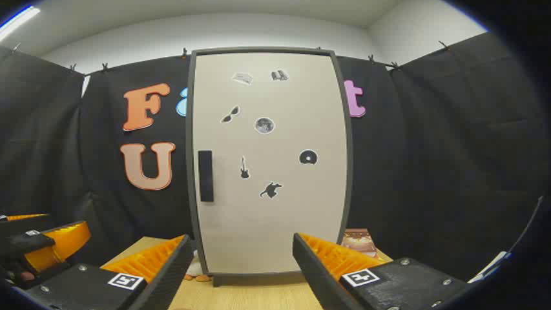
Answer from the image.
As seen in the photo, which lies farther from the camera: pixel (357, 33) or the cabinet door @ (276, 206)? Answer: Pixel (357, 33) is deeper.
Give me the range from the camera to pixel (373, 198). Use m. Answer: Its depth is about 1.140 m.
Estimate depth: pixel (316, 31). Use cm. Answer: Roughly 192.9 cm from the viewpoint.
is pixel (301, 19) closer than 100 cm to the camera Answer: no
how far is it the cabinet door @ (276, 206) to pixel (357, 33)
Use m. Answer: Close to 2.646 m.
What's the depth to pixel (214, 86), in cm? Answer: Estimated at 48.2 cm.
